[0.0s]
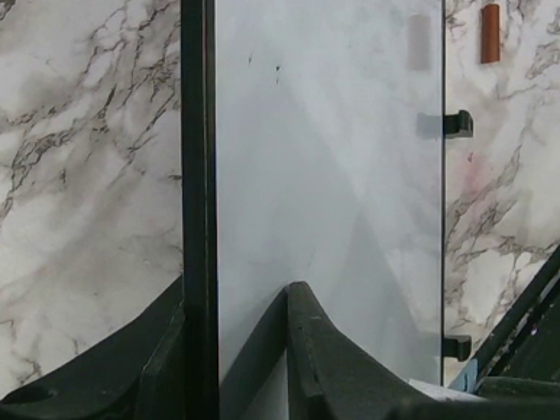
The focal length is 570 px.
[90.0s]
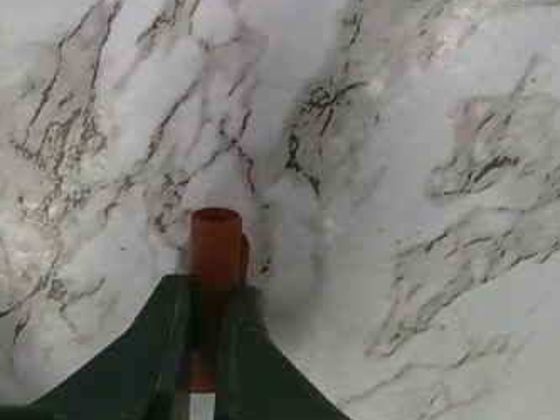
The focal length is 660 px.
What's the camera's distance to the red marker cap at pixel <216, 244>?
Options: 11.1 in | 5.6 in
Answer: 5.6 in
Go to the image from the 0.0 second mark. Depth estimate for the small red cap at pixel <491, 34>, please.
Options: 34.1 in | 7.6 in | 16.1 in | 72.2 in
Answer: 16.1 in
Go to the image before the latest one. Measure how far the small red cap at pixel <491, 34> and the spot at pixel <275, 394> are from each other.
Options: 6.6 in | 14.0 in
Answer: 14.0 in
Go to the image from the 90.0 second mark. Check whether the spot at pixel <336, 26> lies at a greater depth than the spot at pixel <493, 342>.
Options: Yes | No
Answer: No
